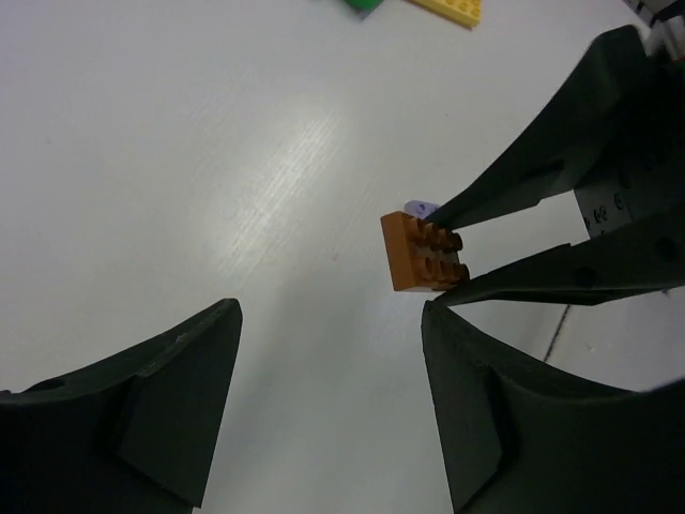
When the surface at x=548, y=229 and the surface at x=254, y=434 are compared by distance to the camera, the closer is the surface at x=254, y=434.
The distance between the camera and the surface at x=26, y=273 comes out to 31.8 cm.
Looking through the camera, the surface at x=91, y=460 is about 6.6 cm away.
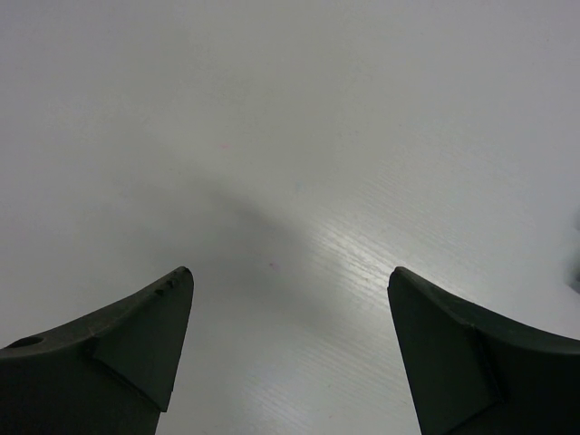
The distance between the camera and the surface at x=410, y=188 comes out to 29.5 cm.
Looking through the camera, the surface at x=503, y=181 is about 29.5 cm away.
